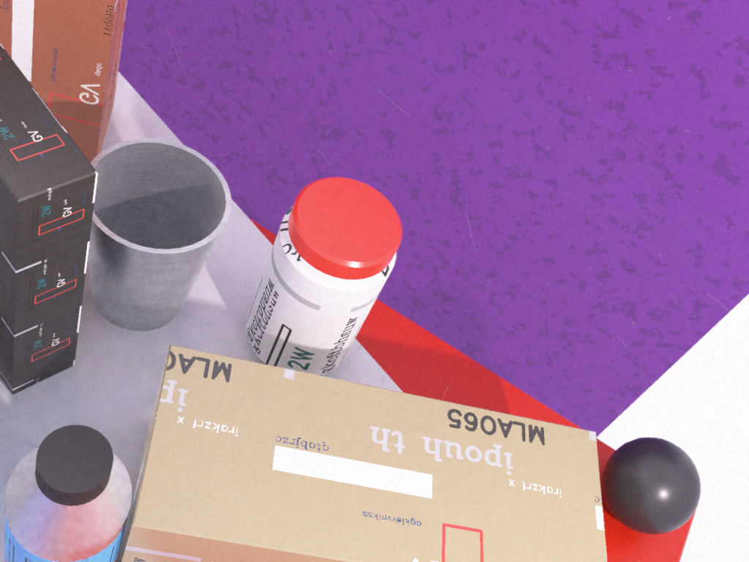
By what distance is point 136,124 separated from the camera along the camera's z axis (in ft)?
2.191

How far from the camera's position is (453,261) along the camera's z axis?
980 millimetres

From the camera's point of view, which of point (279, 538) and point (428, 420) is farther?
point (428, 420)

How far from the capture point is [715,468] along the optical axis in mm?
1618

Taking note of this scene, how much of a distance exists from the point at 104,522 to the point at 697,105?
1.766 feet

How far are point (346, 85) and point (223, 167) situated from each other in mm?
210

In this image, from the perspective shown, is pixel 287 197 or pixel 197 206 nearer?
pixel 197 206

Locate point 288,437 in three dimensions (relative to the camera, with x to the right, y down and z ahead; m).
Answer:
(-0.041, 0.075, 0.477)

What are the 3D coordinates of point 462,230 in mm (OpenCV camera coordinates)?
(84, -48, 947)

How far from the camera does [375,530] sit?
0.463 meters

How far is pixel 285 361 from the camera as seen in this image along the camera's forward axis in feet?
1.882

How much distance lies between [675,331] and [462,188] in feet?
0.765

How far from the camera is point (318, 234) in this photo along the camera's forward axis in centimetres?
50.6

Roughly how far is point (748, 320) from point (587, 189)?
3.689 ft

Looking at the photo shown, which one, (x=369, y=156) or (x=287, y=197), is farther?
(x=287, y=197)

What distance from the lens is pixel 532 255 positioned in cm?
92.6

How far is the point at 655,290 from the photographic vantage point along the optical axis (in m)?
0.885
